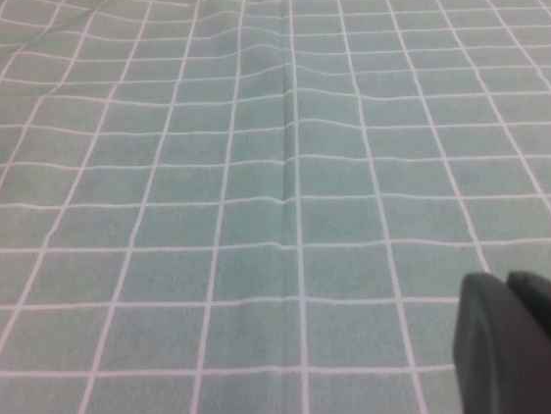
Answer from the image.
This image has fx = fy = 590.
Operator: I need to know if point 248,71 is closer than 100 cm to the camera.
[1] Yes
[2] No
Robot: [1] Yes
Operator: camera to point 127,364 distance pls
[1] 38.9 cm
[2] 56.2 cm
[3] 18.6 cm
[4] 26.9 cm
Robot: [4] 26.9 cm
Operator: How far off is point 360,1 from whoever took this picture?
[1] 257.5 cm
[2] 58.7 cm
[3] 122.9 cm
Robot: [2] 58.7 cm
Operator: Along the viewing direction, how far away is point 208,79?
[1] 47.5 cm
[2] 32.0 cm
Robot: [1] 47.5 cm
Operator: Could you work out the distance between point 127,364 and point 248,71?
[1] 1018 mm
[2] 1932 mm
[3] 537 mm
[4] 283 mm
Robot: [4] 283 mm
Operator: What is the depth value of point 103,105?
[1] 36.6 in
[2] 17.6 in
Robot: [2] 17.6 in
